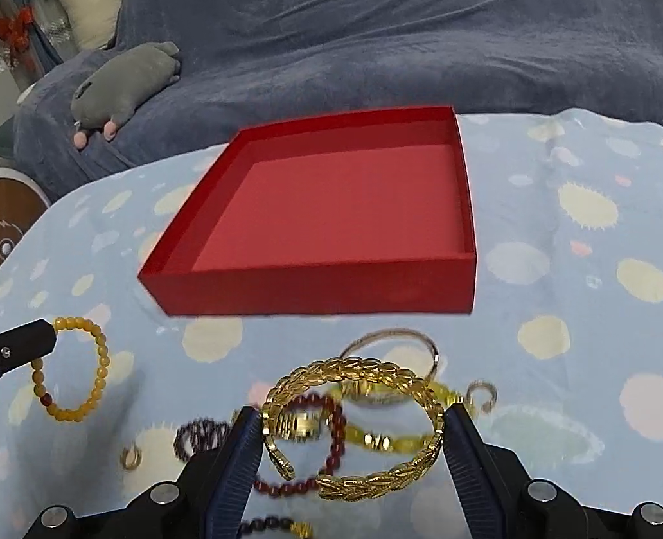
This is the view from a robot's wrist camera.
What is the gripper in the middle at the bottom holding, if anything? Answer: It is holding a gold-coloured bracelet with a braided, leaf-like pattern.
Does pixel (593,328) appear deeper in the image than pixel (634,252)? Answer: no
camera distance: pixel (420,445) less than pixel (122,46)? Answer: yes
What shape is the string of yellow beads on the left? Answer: It forms an oval loop.
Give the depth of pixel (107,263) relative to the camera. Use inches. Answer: approximately 16.0 inches
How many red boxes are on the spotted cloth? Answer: Just one.
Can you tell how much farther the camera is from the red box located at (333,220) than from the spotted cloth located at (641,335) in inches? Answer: approximately 6.0 inches
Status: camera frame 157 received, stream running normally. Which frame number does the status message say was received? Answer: The status message says frame 157 was received.
